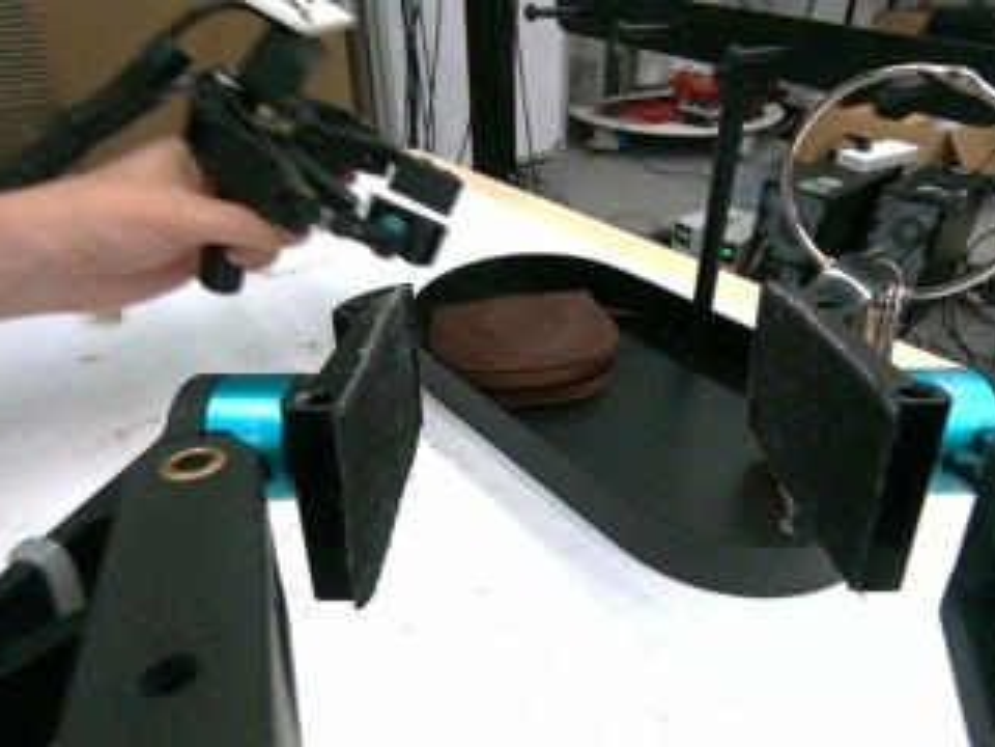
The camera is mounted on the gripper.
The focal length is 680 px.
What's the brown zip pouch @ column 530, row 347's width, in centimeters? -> Around 10 cm, I'd say.
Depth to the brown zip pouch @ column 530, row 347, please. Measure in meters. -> Close to 0.37 m.
